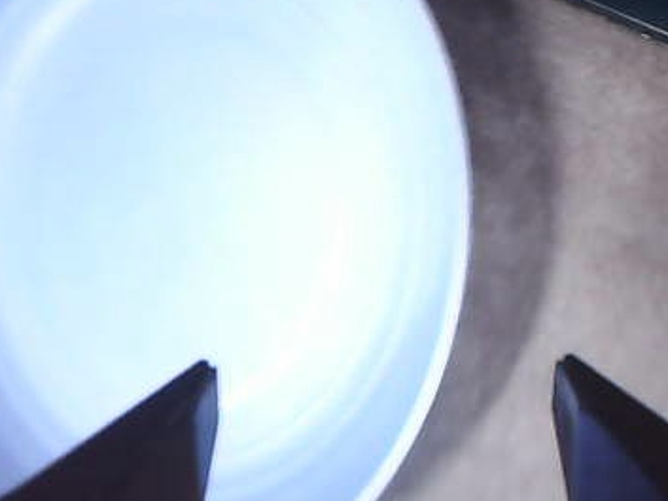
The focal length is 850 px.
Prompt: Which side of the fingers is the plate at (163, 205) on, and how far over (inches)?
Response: My estimate is 2.5 inches left.

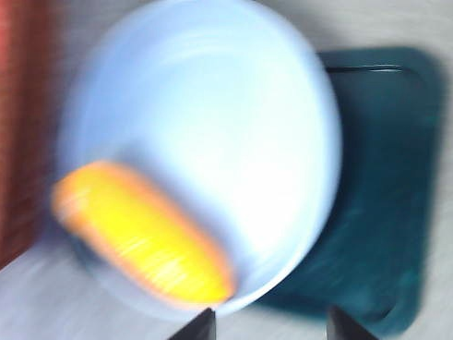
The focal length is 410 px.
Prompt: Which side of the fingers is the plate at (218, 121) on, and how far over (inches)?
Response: My estimate is 1.4 inches left.

